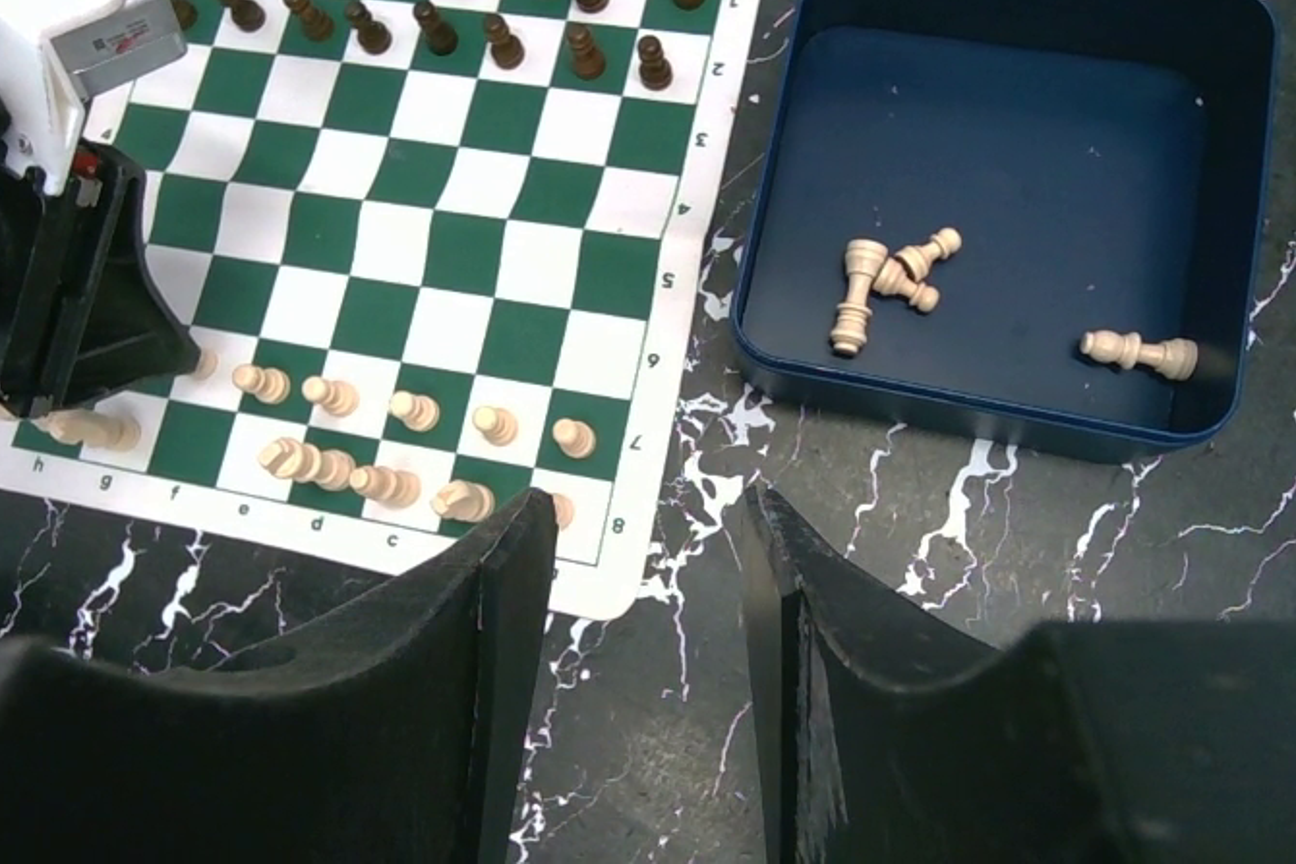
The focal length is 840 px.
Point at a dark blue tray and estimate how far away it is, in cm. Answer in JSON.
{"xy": [1024, 105], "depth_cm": 37.9}
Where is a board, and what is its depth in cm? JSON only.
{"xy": [426, 215], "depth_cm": 40.0}
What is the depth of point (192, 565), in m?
0.383
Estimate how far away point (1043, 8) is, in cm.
35.4
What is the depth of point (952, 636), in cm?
7.9
